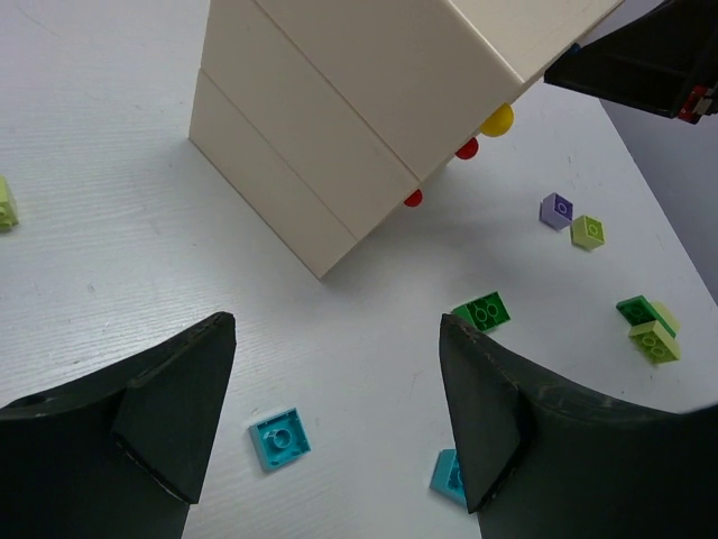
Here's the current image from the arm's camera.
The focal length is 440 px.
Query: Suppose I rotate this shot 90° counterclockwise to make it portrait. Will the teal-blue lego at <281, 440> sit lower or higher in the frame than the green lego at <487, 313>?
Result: Lower.
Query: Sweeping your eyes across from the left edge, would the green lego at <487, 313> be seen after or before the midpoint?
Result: After.
